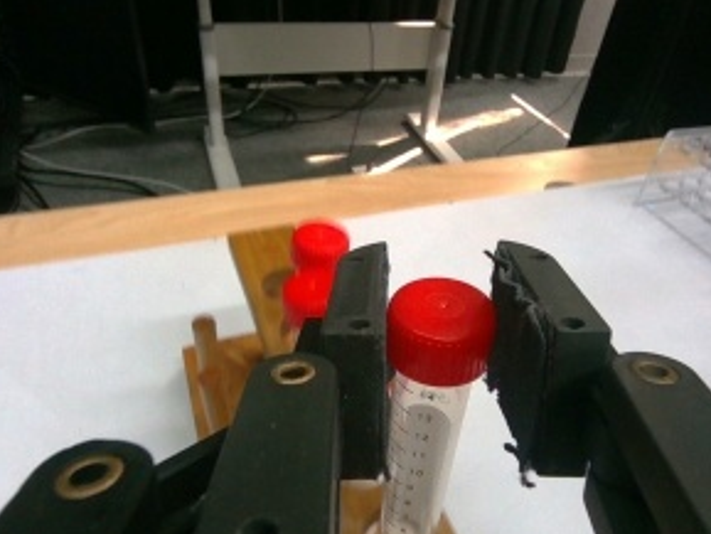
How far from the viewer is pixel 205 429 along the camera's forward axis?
267mm

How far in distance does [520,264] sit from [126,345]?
284 millimetres

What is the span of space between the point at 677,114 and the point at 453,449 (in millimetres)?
1624

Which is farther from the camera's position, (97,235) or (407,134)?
(407,134)

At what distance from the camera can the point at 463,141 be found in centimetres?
194.7

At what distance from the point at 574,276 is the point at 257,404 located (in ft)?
1.236

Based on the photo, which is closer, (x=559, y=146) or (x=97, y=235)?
(x=97, y=235)

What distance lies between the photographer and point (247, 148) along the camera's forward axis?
178.8 centimetres

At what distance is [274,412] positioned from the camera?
0.064 m

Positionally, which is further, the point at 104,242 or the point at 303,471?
the point at 104,242

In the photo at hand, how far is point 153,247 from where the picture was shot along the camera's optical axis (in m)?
0.422

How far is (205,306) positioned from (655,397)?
0.314 meters

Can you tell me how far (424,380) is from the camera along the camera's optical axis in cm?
9.1

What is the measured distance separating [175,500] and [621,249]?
0.437m

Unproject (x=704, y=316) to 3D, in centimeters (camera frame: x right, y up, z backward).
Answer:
(25.5, -3.6, -37.2)

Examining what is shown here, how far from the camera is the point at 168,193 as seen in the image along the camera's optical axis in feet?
5.162

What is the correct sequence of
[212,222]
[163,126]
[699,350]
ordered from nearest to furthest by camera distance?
[699,350]
[212,222]
[163,126]

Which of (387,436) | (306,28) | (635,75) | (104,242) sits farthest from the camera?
(306,28)

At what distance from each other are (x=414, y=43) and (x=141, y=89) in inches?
33.77

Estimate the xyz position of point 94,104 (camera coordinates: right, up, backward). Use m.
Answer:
(-0.776, 0.485, -1.650)

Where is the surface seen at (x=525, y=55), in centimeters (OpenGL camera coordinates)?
(79.1, 98.4, -244.0)

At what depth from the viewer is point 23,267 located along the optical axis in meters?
0.365

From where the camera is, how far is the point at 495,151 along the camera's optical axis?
1910 mm
